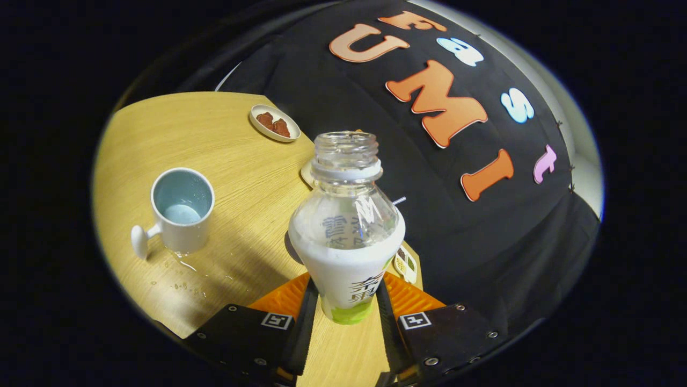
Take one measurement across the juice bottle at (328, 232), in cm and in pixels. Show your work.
Actual size ≈ 5.8 cm
Endpoints: (291, 245), (397, 208)
Apparent size = sqrt((397 - 291)^2 + (245 - 208)^2) = 112 px
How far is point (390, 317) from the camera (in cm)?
7.6
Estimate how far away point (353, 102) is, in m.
0.565
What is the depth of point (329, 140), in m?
0.072
